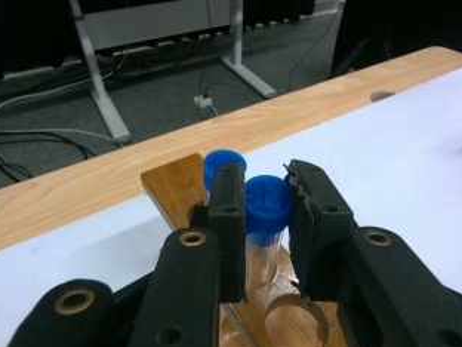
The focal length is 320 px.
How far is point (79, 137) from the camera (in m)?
1.379
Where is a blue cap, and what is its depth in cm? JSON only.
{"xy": [268, 203], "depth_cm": 9.3}
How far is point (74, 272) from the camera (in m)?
0.223
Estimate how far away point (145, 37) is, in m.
1.540
